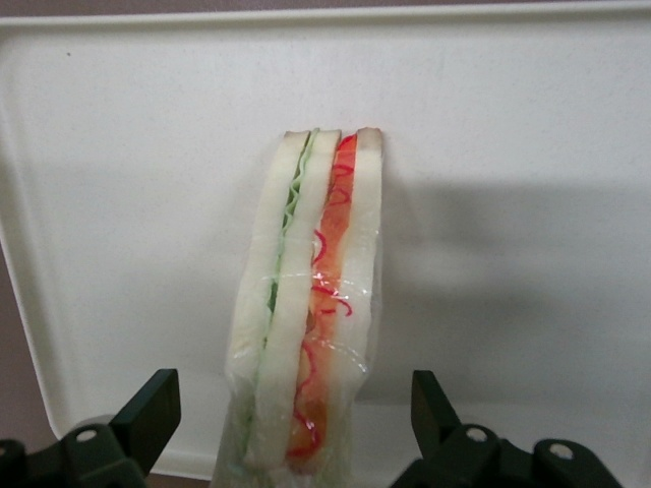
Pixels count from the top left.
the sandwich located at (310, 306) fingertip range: 4.4 centimetres.
